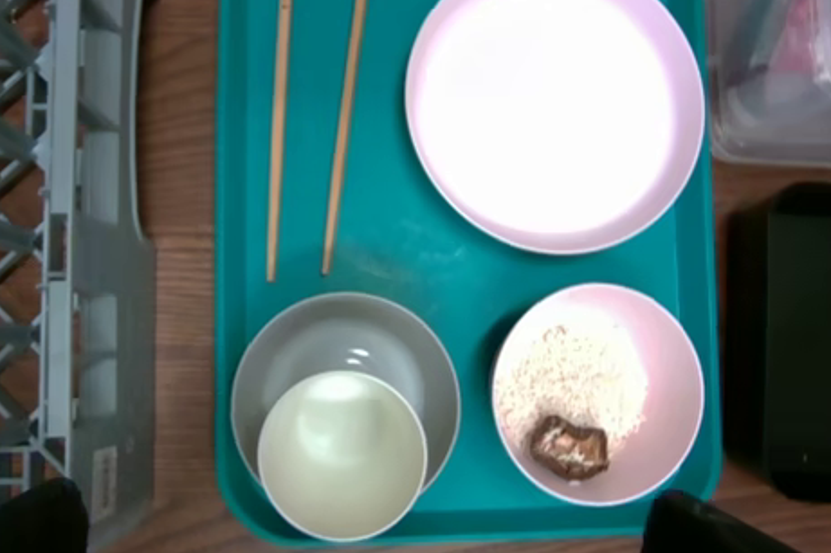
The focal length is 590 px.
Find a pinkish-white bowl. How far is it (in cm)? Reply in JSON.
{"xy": [556, 105], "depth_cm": 36.8}
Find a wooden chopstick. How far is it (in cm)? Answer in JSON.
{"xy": [348, 98], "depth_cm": 35.8}
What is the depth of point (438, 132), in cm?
35.7
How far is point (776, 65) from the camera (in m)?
0.318
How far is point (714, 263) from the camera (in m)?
0.371
